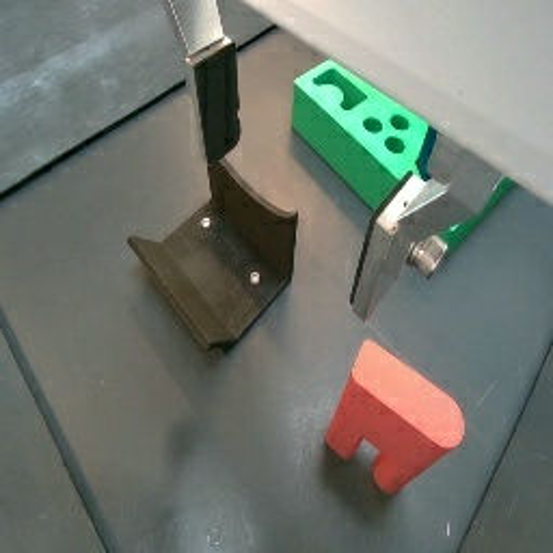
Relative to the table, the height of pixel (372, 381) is ten centimetres.
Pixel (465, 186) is twenty-two centimetres above the table.
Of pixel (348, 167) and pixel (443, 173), pixel (443, 173) is higher.
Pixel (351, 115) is five centimetres above the table.
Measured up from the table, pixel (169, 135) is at zero centimetres.
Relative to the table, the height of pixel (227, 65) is twenty centimetres.
